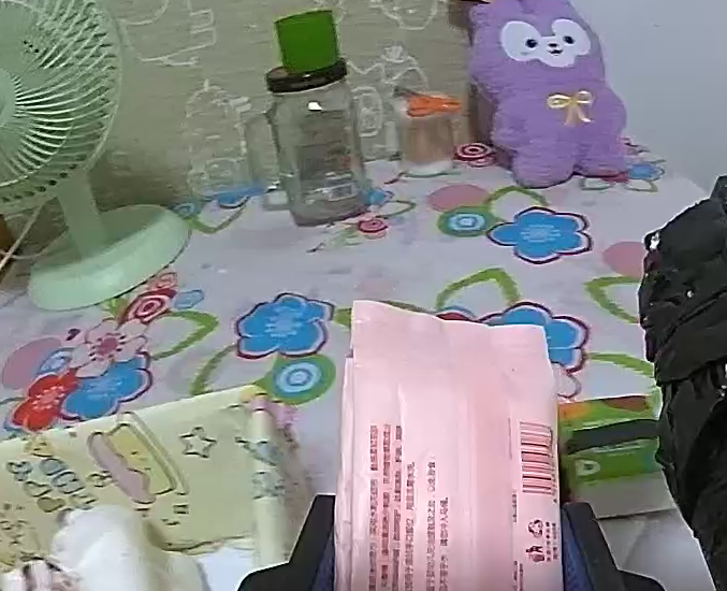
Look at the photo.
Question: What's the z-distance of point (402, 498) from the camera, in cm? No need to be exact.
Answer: 10 cm

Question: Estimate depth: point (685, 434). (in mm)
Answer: 115 mm

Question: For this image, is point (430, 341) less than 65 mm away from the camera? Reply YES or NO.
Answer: NO

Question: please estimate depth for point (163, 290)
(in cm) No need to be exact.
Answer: 55 cm

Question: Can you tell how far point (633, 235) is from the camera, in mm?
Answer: 503 mm

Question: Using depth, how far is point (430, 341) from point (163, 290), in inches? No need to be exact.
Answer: 19 in

